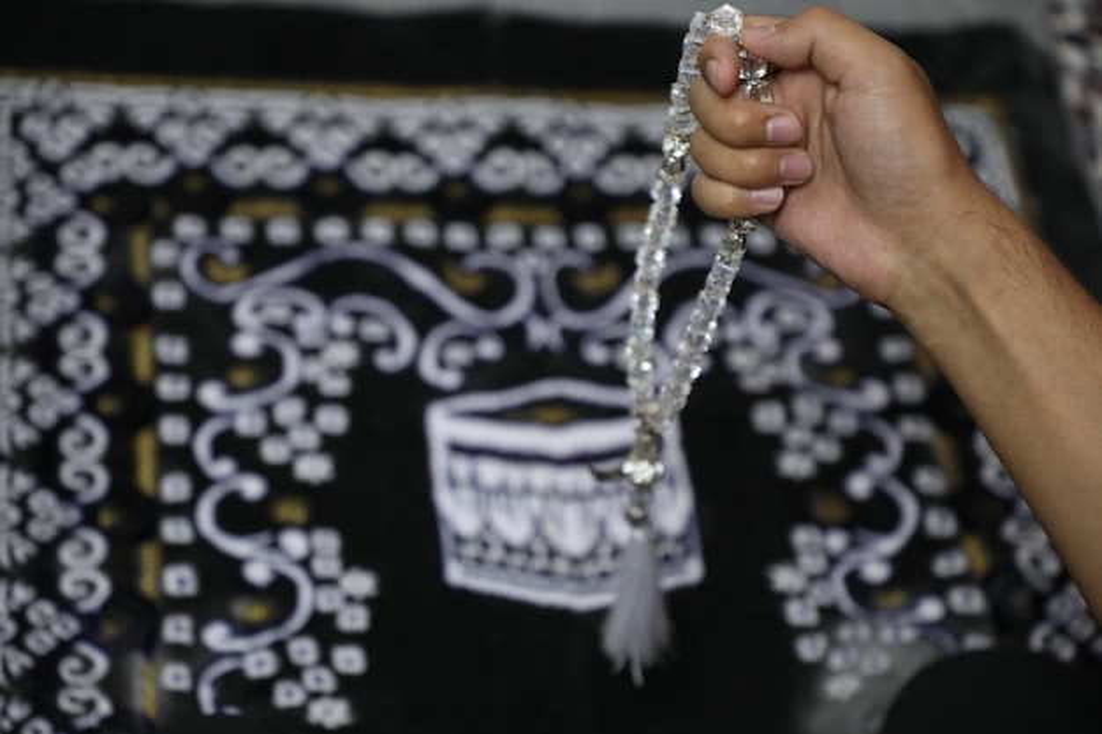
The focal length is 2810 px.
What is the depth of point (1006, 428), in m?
0.938
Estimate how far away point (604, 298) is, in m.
1.192
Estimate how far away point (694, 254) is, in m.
1.218
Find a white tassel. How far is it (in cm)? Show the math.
Position in the image: (638, 609)
Edges: (632, 682), (643, 527)
Apparent span = √((643 − 632)² + (682 − 527)²) = 155 px
Physical span ≈ 5.8 cm
Distance = focal length × physical span ÷ apparent span = 2810 × 5.8 ÷ 155 = 105.1 cm
